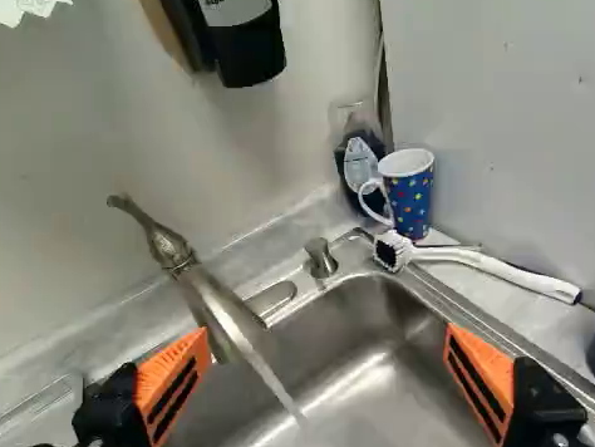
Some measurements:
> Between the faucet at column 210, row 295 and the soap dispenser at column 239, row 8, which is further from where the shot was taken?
the soap dispenser
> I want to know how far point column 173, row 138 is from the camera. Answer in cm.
roughly 46.8 cm
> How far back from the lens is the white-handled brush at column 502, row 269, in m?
roughly 0.403 m
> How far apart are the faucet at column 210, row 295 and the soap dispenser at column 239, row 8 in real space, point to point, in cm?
roughly 30.8 cm
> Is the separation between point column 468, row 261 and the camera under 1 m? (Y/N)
Y
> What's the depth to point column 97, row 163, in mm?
roughly 437 mm
